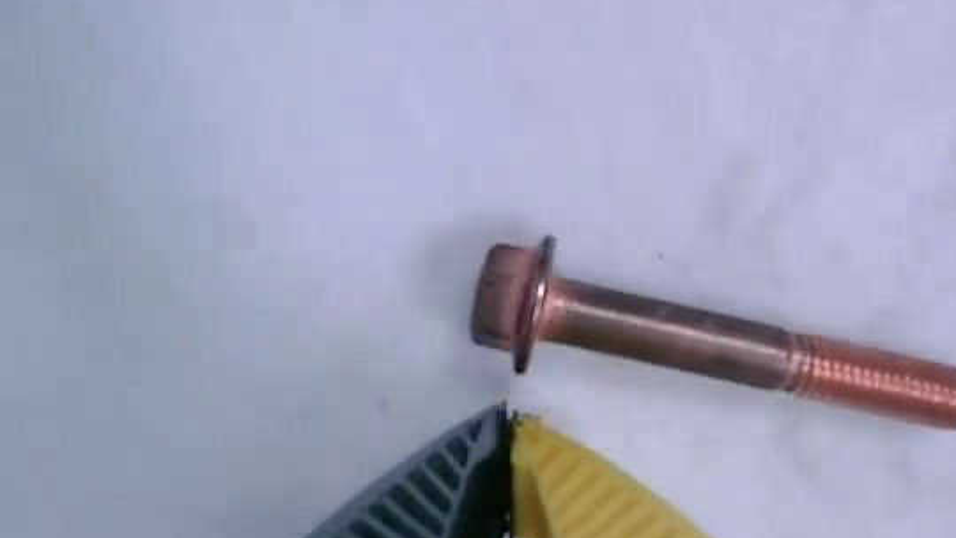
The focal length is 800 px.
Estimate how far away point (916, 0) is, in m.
0.114
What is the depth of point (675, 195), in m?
0.122
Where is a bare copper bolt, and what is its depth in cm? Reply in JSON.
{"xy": [709, 333], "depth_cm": 12.0}
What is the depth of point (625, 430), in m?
0.130
